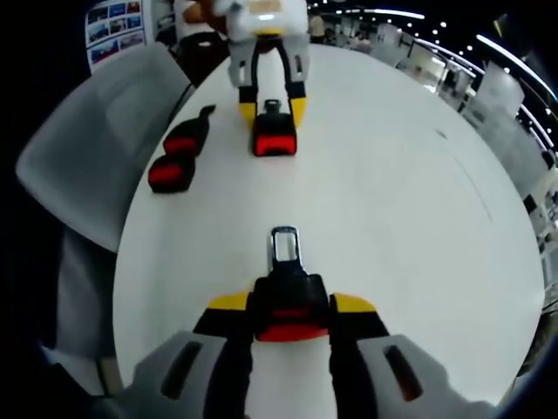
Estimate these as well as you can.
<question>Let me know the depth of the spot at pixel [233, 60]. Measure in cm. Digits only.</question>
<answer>15.3</answer>
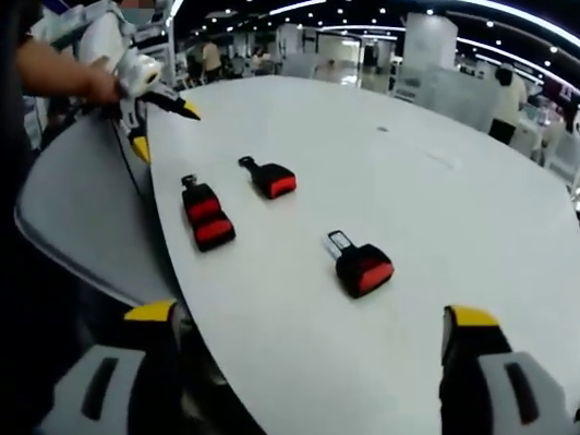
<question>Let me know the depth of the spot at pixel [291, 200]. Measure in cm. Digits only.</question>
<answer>35.1</answer>
